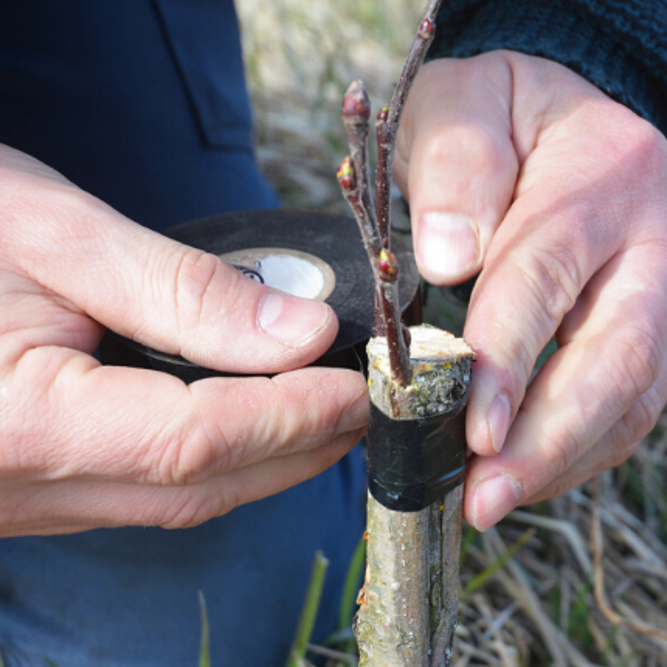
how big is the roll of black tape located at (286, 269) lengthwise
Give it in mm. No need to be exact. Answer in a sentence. At its longest, the roll of black tape located at (286, 269) measures roughly 82 mm.
